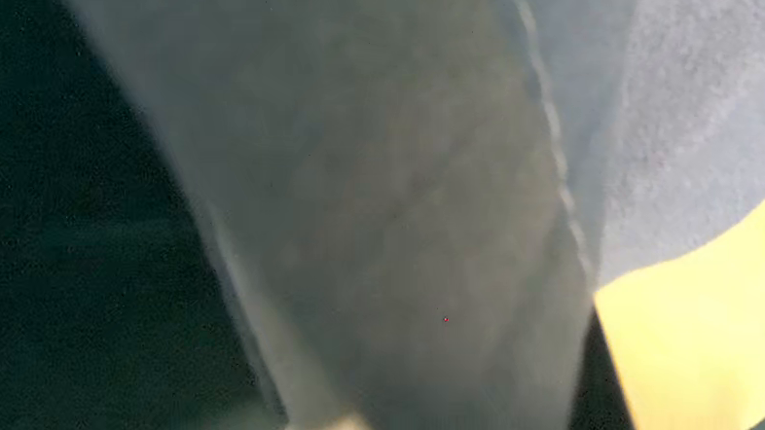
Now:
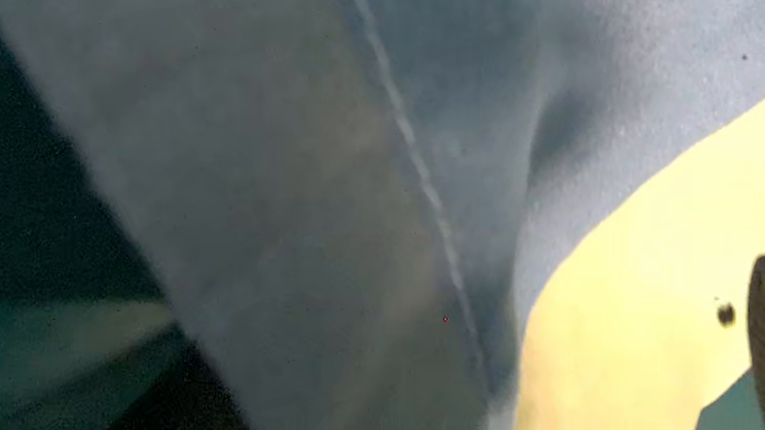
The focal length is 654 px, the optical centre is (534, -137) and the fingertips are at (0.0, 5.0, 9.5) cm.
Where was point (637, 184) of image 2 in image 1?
[704, 240]
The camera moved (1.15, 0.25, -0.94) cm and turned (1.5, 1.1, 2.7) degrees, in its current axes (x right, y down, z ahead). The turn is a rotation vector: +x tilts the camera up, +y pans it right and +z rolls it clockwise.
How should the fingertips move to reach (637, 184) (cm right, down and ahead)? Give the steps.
Match in image 1: (704, 240)
Lens distortion: small
Corrected for the turn = (704, 240) rotated by (-1.5, -1.1, -2.7) degrees = (711, 253)
Disparity in x = 711 - 637 = 74 px
Pixels from centre = 711 - 534 = 177 px
Depth = (focal length × move right - pixels from centre × move ahead) / disparity = (654 × 1.15 - 177 × (-0.94)) / 74 = (752.1 - (-166.38)) / 74 = 918.48 / 74 = 12.4 cm
Right of the camera ≈ 2.0 cm
Down from the camera ≈ 5.7 cm
Offset = (right, down, depth) - fingertips = (2.0, 5.7, 12.4) - (0.0, 5.0, 9.5) = (2.0, 0.7, 2.9) cm
Between the fingers? no
